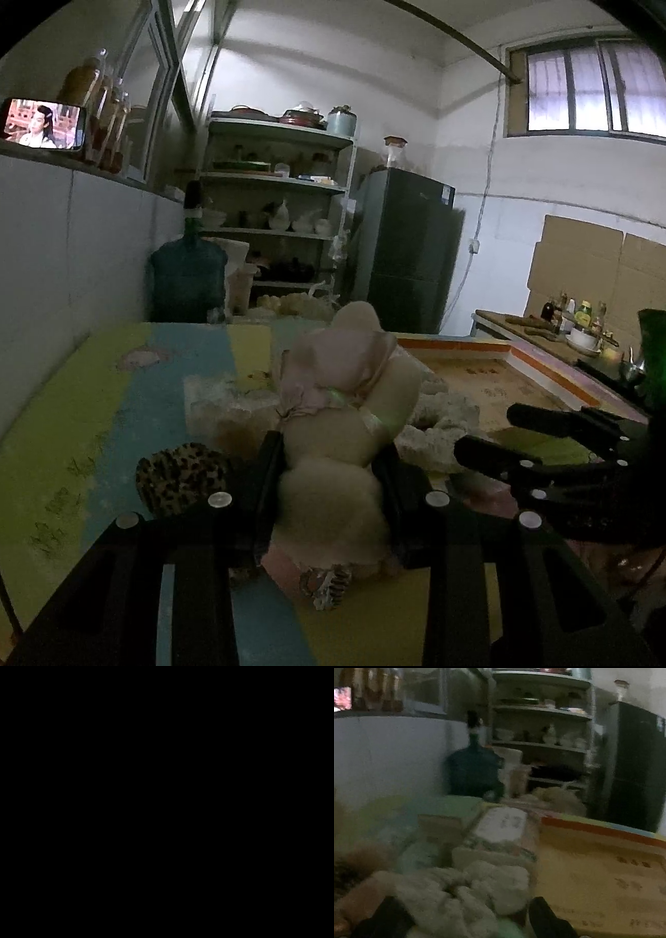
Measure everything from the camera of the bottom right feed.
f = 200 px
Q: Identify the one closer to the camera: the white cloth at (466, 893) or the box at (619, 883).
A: the white cloth
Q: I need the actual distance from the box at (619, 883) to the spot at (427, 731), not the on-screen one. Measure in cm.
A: roughly 85.6cm
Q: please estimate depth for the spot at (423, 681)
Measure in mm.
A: roughly 892mm
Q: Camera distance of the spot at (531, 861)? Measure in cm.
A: roughly 18.6cm
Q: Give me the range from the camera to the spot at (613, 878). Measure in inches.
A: roughly 9.4in
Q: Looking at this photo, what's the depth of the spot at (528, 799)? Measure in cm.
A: roughly 129.5cm
